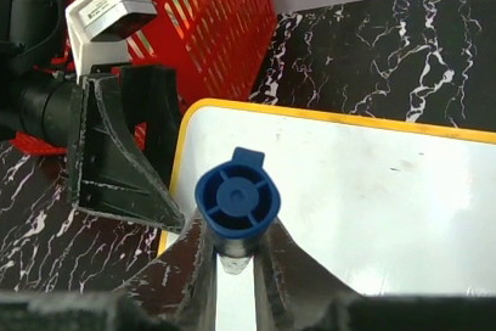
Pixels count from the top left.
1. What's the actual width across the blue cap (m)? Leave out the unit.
0.017
